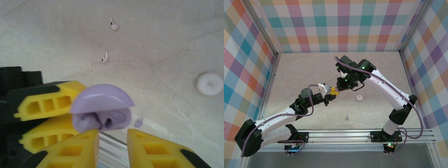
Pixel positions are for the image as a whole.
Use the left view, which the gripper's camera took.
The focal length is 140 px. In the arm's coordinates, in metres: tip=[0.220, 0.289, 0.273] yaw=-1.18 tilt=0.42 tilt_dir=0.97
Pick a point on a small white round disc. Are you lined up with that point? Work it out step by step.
Small white round disc: at (209, 83)
Spot straight below the gripper: (117, 126)
Offset right in the image: about 0.151 m
Offset up in the image: about 0.013 m
Image right, in the arm's axes = (cos(yaw), sin(yaw)) = (cos(-1.18), sin(-1.18)) = (0.381, -0.925)
Image up, in the arm's axes = (-sin(yaw), cos(yaw)) = (0.925, 0.381)
Move = offset right * image right + offset up * image up = 0.151 * (0.381, -0.925) + 0.013 * (0.925, 0.381) = (0.070, -0.135) m
Goal = tip + move = (0.220, 0.289) + (0.070, -0.135) = (0.290, 0.154) m
Length of the move = sqrt(0.070^2 + (-0.135)^2) = 0.152 m
Lined up (within 0.02 m)? 0.152 >= 0.02, so no
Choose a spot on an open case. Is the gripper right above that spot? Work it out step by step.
Open case: at (100, 109)
Spot straight below the gripper: (117, 126)
Offset right in the image: about -0.008 m
Offset up in the image: about 0.018 m
Image right, in the arm's axes = (cos(yaw), sin(yaw)) = (cos(-1.18), sin(-1.18)) = (0.381, -0.925)
Image up, in the arm's axes = (-sin(yaw), cos(yaw)) = (0.925, 0.381)
Move = offset right * image right + offset up * image up = -0.008 * (0.381, -0.925) + 0.018 * (0.925, 0.381) = (0.014, 0.014) m
Goal = tip + move = (0.220, 0.289) + (0.014, 0.014) = (0.234, 0.303) m
Length of the move = sqrt(0.014^2 + 0.014^2) = 0.01980 m
Lined up (within 0.02 m)? 0.01980 < 0.02, so yes
